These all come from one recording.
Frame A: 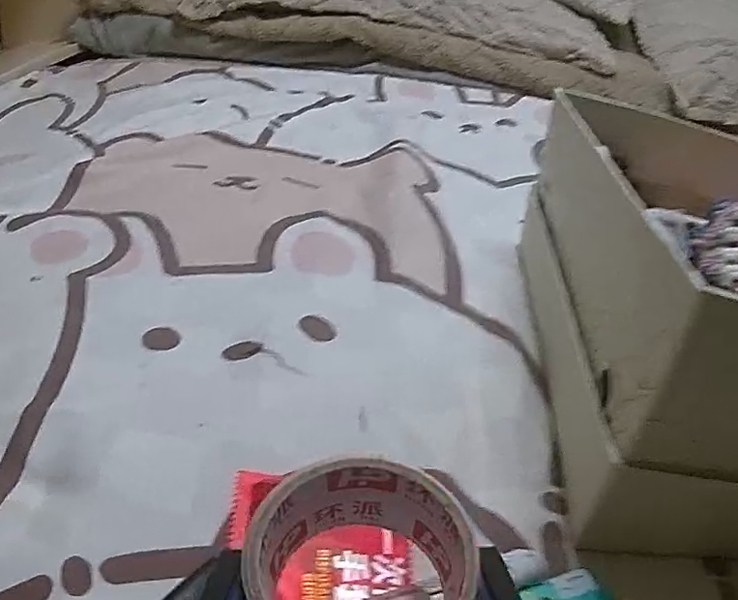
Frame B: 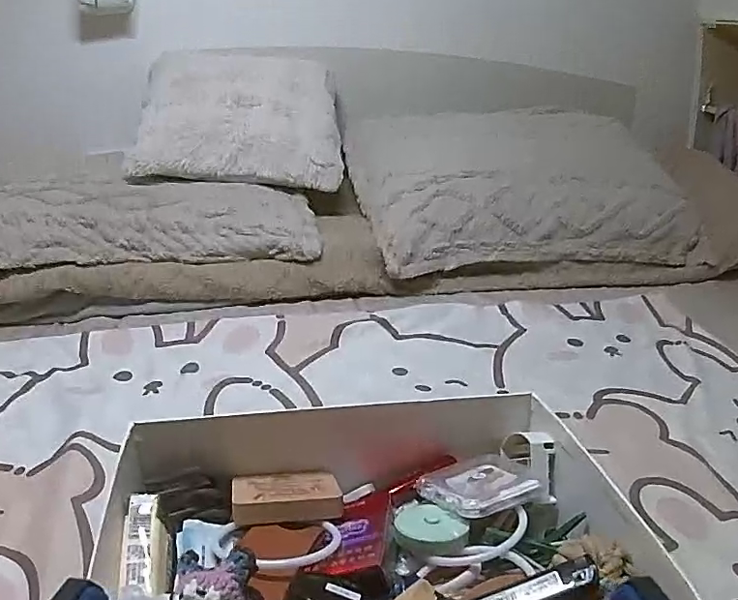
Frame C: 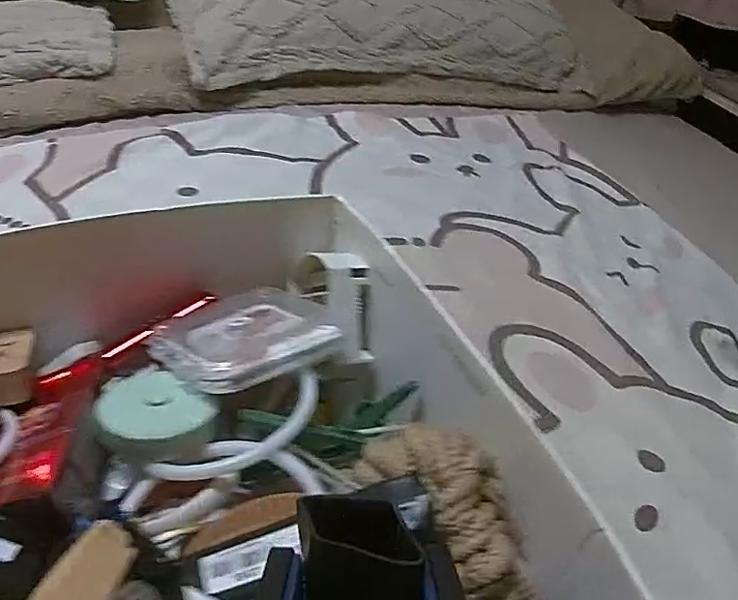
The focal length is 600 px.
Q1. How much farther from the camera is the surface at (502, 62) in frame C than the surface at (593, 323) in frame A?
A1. 67.1cm

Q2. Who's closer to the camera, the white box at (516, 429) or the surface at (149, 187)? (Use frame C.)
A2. The white box at (516, 429)

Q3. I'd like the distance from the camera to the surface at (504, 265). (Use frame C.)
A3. Approx. 50.2cm

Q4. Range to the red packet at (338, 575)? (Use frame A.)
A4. Approx. 18.3cm

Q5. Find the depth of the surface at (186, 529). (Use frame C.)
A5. Approx. 18.5cm

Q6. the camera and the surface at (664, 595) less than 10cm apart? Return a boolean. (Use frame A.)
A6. False

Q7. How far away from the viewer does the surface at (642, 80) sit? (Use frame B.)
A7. Approx. 141.6cm

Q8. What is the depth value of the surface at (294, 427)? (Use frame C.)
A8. Approx. 20.9cm

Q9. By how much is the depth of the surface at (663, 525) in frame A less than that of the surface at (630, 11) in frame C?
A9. 101.7cm

